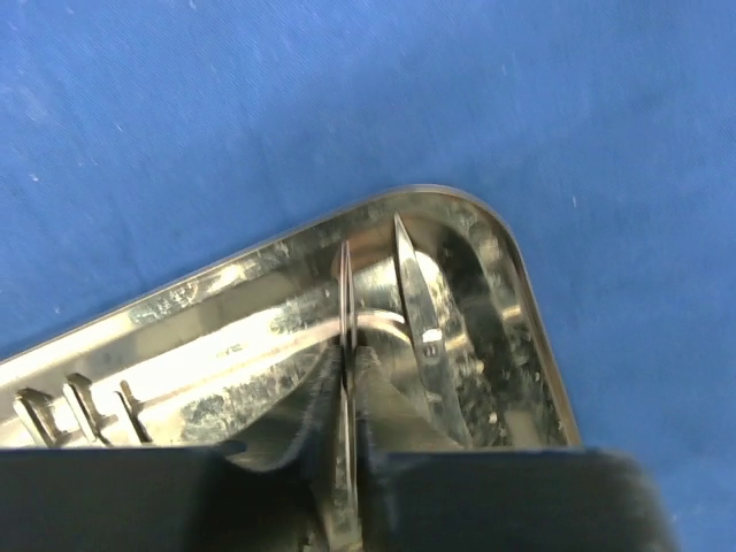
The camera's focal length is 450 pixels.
* **camera range to the slender steel instrument near x=344, y=288:** 144 millimetres
* **farthest of point x=368, y=412 and point x=193, y=342:** point x=193, y=342
* **the tray near x=207, y=345 depth (from camera):** 148 millimetres
* **closer to viewer point x=224, y=77 vs point x=470, y=350:** point x=224, y=77
* **point x=428, y=292 distance from viewpoint:** 147 millimetres
* **camera range to point x=455, y=283:** 145 millimetres
* **depth at point x=689, y=339:** 160 millimetres
